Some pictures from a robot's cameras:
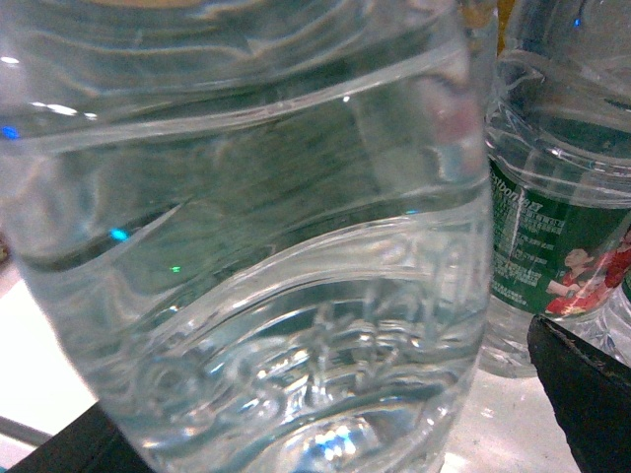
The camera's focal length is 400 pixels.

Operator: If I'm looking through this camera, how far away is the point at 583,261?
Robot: Around 4.8 in.
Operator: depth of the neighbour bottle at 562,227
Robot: About 4.6 in.
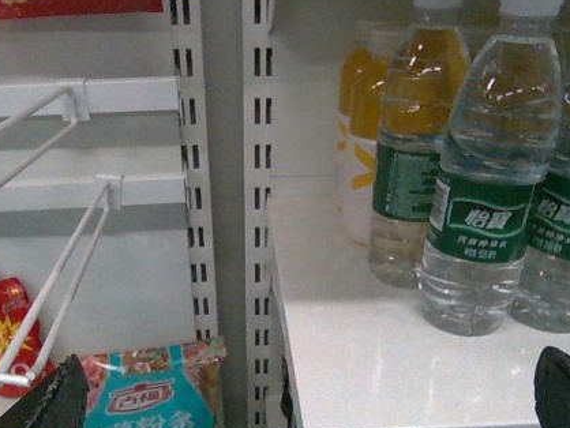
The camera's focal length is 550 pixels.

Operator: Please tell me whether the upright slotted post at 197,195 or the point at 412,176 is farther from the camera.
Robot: My answer is the upright slotted post at 197,195.
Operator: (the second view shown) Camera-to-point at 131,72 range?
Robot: Around 21.1 in.
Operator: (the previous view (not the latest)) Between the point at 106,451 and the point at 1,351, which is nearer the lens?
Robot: The point at 106,451 is nearer the lens.
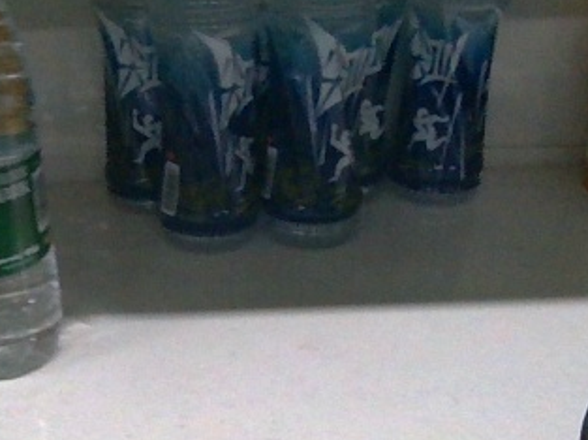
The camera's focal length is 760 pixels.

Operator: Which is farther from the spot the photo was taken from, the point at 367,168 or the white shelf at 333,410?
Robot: The point at 367,168, it's more distant.
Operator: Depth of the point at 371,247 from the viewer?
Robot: 20.5 in from the camera.
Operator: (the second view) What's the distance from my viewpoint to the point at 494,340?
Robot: Estimated at 15.2 in.
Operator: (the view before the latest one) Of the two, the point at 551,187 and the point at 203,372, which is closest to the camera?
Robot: The point at 551,187, by the look of it.
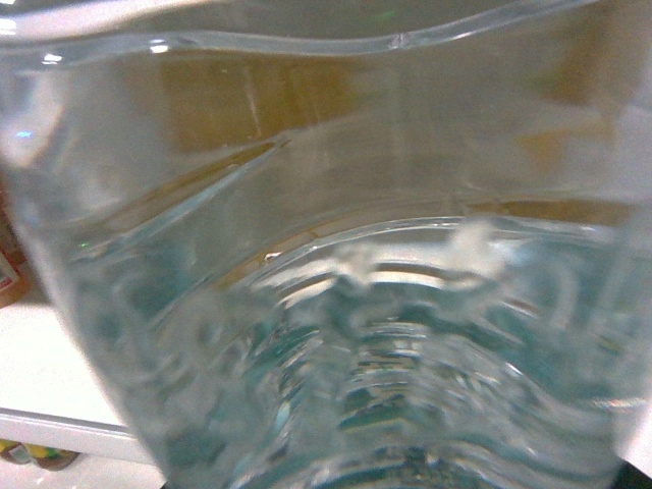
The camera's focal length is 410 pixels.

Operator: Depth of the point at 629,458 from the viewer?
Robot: It's about 7.0 in away.
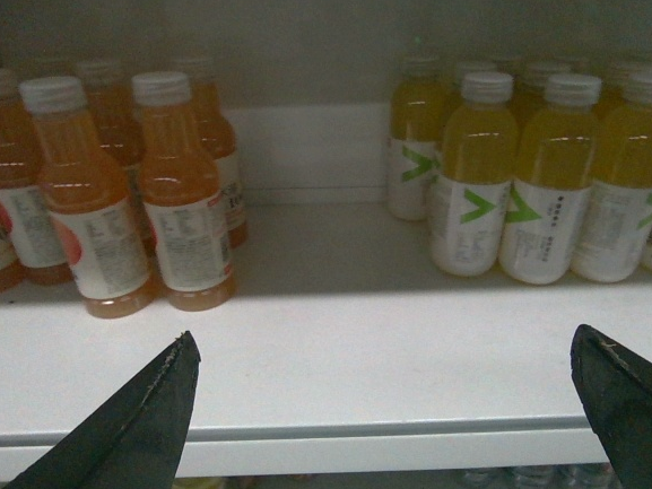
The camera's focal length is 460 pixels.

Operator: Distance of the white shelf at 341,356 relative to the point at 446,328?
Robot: Best guess: 3.7 in.
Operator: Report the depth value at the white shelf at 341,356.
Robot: Roughly 13.9 in from the viewpoint.
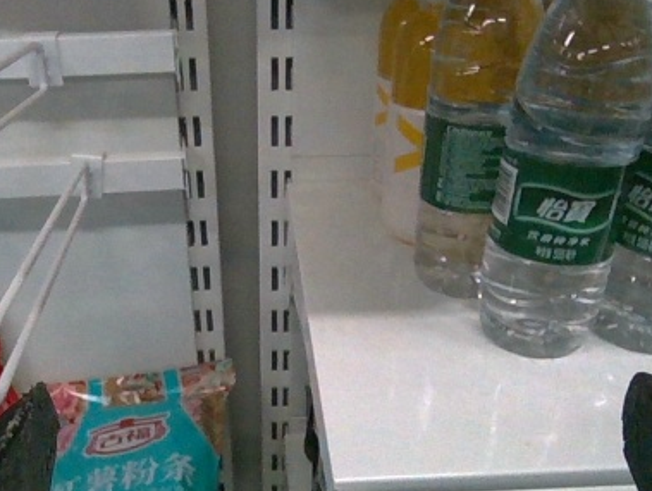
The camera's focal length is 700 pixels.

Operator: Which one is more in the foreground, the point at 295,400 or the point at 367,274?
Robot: The point at 367,274, I think.
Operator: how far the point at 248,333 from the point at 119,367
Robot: Around 5.2 in, point to point.
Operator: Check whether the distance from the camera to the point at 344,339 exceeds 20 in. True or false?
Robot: False
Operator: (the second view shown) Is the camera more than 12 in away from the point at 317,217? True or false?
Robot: True
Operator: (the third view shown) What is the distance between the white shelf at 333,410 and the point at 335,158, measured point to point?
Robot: Somewhere around 7.2 in.
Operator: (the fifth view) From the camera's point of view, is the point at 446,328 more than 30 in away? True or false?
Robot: False
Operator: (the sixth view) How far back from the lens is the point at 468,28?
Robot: Maybe 15.1 in.
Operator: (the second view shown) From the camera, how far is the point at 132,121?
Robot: I'd say 21.8 in.
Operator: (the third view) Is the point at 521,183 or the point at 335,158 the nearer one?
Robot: The point at 335,158 is nearer.
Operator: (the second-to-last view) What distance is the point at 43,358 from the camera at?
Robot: Somewhere near 14.2 in.
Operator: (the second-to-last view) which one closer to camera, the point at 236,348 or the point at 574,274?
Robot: The point at 236,348 is closer to the camera.
